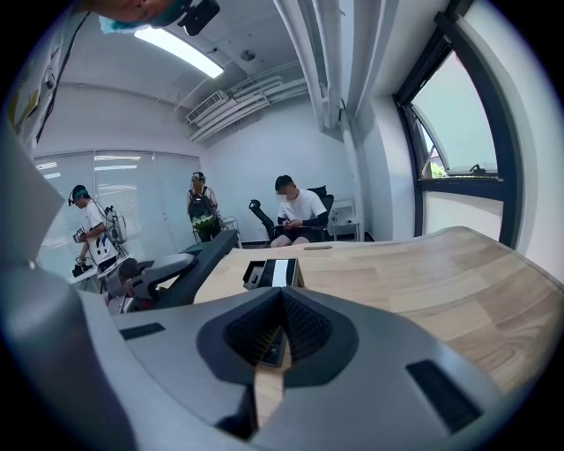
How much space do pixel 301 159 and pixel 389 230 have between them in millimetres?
1734

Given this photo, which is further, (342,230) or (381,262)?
(342,230)

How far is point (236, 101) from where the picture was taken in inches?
69.96

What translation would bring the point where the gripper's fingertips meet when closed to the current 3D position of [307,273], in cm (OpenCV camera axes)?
(7.7, 9.0, 25.2)

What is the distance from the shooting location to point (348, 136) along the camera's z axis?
1.459 meters

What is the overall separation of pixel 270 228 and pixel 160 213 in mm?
2067

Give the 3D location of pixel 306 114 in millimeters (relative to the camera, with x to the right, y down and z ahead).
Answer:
(421, -1918, 1941)

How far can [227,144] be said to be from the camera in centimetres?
255.8

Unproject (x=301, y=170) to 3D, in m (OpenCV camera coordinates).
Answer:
(0.341, -0.918, 2.220)

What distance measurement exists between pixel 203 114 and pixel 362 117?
2.604 m

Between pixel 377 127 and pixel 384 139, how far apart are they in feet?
0.474

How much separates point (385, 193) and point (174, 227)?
10.938 feet

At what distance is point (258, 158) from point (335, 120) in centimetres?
150.3

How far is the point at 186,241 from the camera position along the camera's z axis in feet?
7.815

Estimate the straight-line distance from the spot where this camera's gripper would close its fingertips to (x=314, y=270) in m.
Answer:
0.288

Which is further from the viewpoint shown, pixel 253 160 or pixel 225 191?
pixel 225 191

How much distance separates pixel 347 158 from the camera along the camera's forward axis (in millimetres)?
1936

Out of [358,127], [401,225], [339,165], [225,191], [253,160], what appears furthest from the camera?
[225,191]

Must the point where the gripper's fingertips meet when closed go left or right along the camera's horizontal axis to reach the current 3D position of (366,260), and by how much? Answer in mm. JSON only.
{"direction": "right", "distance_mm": 254}

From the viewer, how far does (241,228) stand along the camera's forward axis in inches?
114.88

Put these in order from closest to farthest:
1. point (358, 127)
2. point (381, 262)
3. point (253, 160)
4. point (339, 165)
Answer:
point (381, 262)
point (358, 127)
point (339, 165)
point (253, 160)

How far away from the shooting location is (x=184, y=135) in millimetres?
2299

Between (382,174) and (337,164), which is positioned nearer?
(382,174)

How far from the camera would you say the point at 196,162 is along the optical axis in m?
2.620

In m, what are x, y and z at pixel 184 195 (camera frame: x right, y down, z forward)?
(-2.040, -0.565, 2.395)

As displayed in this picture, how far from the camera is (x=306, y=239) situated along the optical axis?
1.179 metres

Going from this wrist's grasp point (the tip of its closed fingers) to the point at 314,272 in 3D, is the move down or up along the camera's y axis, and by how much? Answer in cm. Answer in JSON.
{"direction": "down", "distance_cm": 8.6}
